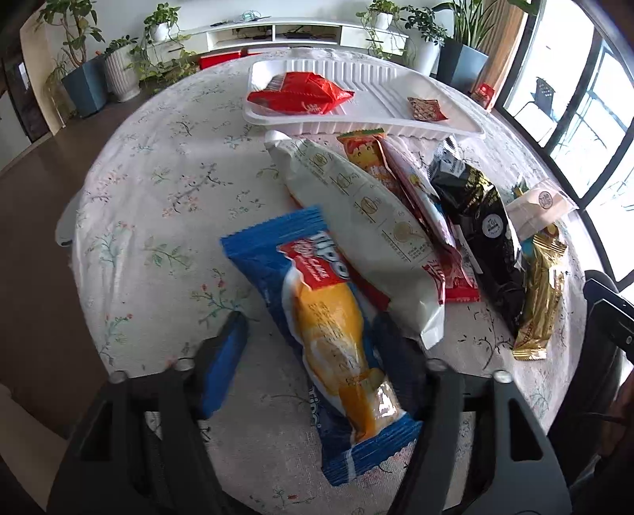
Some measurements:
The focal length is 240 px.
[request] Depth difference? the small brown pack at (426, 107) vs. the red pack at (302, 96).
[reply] 79 mm
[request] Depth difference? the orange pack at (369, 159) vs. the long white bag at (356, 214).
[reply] 28 mm
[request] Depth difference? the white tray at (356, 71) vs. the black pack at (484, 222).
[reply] 172 mm
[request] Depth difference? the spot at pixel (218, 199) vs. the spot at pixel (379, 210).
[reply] 42 mm
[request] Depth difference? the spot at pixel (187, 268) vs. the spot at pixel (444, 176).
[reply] 24 mm
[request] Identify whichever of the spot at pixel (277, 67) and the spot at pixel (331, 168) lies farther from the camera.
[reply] the spot at pixel (277, 67)
